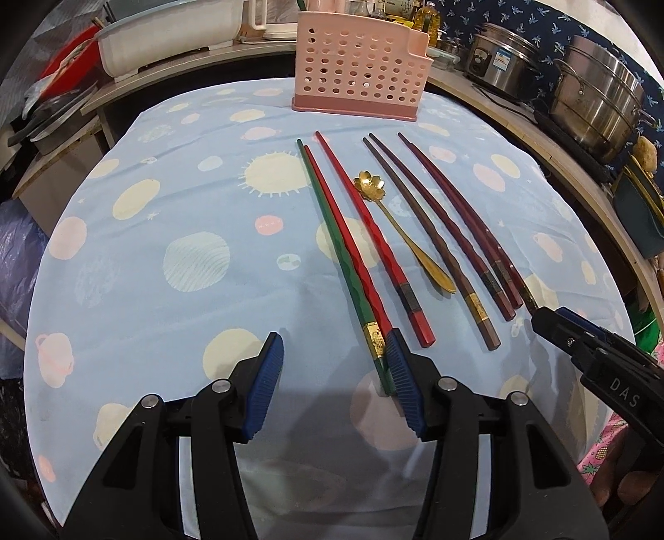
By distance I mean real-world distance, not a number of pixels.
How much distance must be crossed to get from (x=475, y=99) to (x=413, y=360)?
1.996ft

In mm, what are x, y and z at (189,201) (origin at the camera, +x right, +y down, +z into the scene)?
(-115, -55, 177)

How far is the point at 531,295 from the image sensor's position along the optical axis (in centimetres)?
15.6

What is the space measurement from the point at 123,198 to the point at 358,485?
0.281 m

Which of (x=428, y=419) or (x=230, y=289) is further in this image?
(x=230, y=289)

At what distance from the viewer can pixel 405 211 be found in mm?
193

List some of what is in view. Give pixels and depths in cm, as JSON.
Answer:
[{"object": "chopsticks", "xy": [352, 258], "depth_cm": 15.8}, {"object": "tabletop", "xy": [166, 215], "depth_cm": 16.6}]

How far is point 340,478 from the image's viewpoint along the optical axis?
0.293 feet

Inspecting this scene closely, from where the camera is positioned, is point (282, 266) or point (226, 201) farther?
point (226, 201)

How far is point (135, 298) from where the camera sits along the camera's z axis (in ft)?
0.414

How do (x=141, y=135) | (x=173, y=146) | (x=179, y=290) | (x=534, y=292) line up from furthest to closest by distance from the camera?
1. (x=141, y=135)
2. (x=173, y=146)
3. (x=534, y=292)
4. (x=179, y=290)

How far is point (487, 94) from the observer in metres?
0.506

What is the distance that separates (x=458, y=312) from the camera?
0.478ft

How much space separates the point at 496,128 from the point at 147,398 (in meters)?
0.648

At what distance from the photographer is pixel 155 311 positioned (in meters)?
0.124

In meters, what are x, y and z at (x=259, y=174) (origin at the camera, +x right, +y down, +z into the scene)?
(-0.063, -0.082, 0.201)

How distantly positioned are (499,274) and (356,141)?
0.636 feet

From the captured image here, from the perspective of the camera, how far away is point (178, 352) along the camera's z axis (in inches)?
4.48
